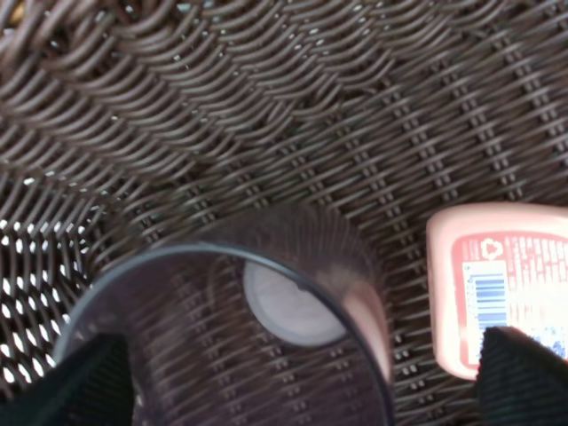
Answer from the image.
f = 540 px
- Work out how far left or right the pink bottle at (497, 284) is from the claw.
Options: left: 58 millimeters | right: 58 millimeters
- right: 58 millimeters
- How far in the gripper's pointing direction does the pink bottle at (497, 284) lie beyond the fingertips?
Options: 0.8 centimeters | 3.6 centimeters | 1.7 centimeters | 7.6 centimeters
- 3.6 centimeters
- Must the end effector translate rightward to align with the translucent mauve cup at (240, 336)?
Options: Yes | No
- No
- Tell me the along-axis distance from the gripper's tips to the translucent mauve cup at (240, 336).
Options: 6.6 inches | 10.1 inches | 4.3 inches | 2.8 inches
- 2.8 inches
